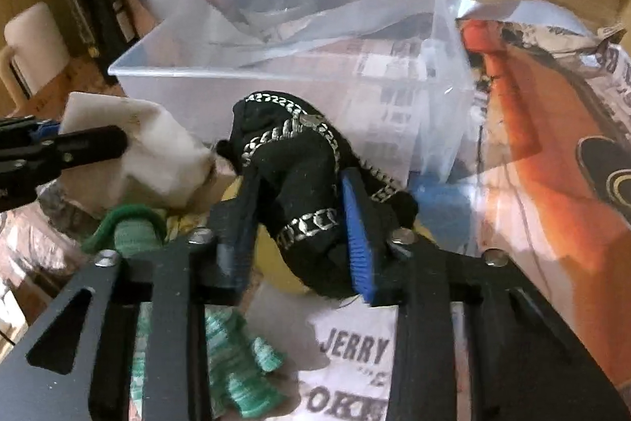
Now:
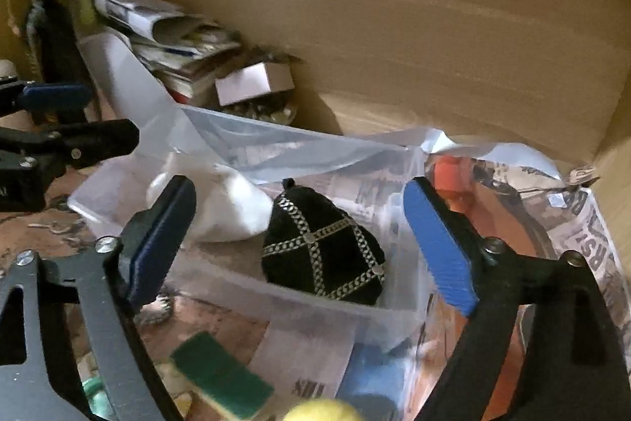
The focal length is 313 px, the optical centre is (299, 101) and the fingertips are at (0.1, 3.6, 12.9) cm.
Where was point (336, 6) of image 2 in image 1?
out of view
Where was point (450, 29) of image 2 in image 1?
out of view
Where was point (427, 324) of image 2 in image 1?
[483, 150]
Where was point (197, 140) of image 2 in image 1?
[231, 29]
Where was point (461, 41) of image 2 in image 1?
out of view
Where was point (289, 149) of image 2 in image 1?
[321, 17]
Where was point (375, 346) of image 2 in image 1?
[432, 173]
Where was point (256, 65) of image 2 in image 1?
out of view
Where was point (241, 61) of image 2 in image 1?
out of view
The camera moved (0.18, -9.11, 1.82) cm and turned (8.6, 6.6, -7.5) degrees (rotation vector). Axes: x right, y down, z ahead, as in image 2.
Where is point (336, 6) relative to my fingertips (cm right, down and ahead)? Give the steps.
In image 1: out of view, so can't triangulate
Depth by eye ≈ 34.6 cm
Right of the camera ≈ 4.3 cm
Down from the camera ≈ -10.9 cm
From the fingertips = (right, down, depth) - fingertips = (4.3, -10.9, 34.6) - (0.1, 3.6, 12.9) = (4.2, -14.5, 21.7) cm
Is that point where the fingertips would close? no
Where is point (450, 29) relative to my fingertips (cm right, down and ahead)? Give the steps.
In image 1: out of view, so can't triangulate
Depth by eye ≈ 30.3 cm
Right of the camera ≈ 16.3 cm
Down from the camera ≈ -7.7 cm
From the fingertips = (right, down, depth) - fingertips = (16.3, -7.7, 30.3) - (0.1, 3.6, 12.9) = (16.2, -11.3, 17.4) cm
Is that point where the fingertips would close? no
